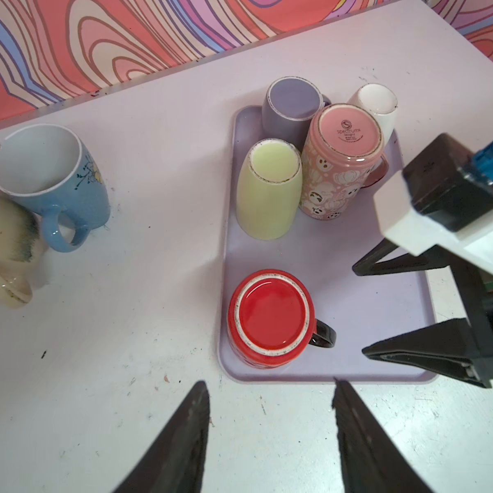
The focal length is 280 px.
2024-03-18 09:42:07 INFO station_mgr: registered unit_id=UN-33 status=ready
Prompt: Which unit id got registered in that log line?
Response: UN-33

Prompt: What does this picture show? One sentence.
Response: A white tabletop with mugs, most of them upside down on a pale purple tray, and robot grippers reaching in.

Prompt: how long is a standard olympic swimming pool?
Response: An Olympic swimming pool is 50 meters long.

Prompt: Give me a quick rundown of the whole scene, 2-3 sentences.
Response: Several upside-down cups and mugs sit on a lavender tray on a white table, with a blue mug standing upright off to the left. Black gripper fingers come in from the bottom edge, and another black gripper reaches in from the right. A colorful swirly pattern runs along the top.

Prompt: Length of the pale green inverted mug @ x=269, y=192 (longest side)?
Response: Roughly 119 millimetres.

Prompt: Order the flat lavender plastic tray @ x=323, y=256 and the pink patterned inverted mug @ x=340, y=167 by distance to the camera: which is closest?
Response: The pink patterned inverted mug.

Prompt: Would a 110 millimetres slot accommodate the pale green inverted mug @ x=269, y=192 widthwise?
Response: Yes.

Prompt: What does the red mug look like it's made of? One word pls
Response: Ceramic

